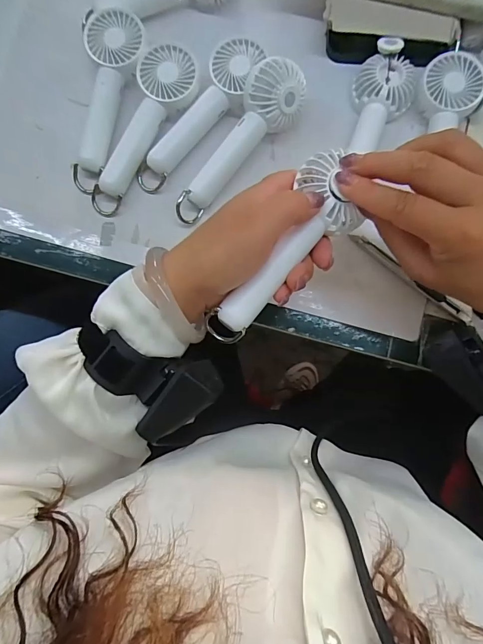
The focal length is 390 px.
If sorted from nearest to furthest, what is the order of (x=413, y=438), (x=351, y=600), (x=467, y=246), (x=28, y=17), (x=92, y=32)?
(x=351, y=600) → (x=467, y=246) → (x=92, y=32) → (x=28, y=17) → (x=413, y=438)

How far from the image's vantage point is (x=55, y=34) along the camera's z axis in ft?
1.295

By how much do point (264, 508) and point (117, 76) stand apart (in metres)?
0.384

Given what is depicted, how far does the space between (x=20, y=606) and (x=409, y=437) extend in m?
0.460

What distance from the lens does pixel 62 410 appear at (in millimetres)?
251

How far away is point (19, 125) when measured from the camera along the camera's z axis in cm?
38.4

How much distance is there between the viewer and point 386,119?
1.199ft

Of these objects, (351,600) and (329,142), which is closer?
(351,600)

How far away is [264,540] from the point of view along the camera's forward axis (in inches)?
7.62

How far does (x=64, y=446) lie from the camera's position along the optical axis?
0.833 ft

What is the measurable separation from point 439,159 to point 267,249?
0.109 m

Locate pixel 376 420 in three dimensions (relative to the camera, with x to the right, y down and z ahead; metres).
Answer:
(0.183, 0.133, 0.522)

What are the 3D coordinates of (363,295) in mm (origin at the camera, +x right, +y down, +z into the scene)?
(118, -26, 372)

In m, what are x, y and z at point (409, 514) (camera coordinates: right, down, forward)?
(0.091, 0.105, 0.210)

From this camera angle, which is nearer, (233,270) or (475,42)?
(233,270)

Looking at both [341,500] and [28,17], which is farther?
[28,17]

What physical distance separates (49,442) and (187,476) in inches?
4.09

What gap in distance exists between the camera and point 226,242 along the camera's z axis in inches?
9.14

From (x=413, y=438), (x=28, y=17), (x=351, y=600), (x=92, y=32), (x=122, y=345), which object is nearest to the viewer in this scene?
(x=351, y=600)

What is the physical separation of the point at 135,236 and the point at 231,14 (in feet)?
0.811

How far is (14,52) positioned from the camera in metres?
0.392

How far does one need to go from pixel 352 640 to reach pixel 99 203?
1.215 ft

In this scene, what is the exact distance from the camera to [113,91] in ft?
1.184
